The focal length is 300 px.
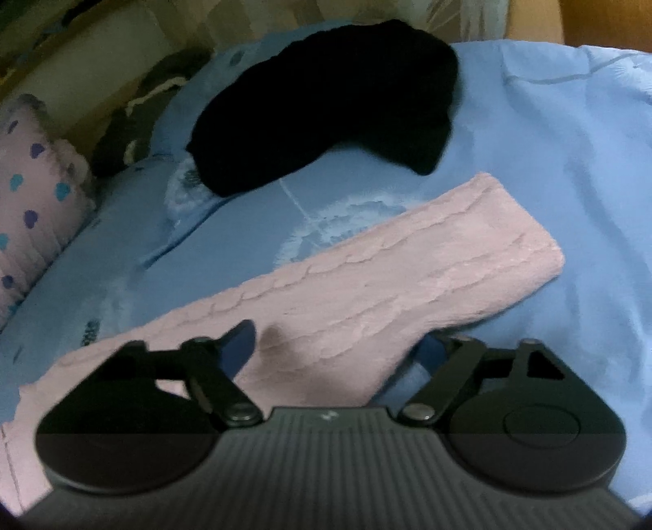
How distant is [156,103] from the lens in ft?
2.468

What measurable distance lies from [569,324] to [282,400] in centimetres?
15.6

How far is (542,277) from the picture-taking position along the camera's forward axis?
0.131 m

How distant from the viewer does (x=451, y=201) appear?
0.190 metres

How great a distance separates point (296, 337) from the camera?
0.558ft

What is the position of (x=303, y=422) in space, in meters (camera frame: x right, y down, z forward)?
(-0.006, 0.034, 0.054)

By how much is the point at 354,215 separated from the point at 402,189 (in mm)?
43

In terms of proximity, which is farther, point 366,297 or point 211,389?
point 366,297

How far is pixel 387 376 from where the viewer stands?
0.456ft

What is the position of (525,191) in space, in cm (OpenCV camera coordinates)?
(13.5, -4.4, 17.6)

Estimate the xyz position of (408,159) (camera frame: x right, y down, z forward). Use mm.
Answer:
(65, -79, 240)

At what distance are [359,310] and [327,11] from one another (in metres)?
0.492

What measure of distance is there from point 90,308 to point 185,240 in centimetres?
17.7

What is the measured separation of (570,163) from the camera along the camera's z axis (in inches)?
6.33

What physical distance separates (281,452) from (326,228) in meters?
0.188

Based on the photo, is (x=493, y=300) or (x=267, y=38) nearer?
(x=493, y=300)

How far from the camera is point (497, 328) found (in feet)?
0.441

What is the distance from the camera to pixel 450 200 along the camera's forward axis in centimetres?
19.1

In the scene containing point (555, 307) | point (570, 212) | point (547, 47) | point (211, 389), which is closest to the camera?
point (211, 389)

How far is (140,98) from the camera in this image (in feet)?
2.549

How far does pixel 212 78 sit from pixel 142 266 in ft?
1.637

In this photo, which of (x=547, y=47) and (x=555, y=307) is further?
(x=547, y=47)

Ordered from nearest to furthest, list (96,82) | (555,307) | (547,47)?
(555,307) → (547,47) → (96,82)
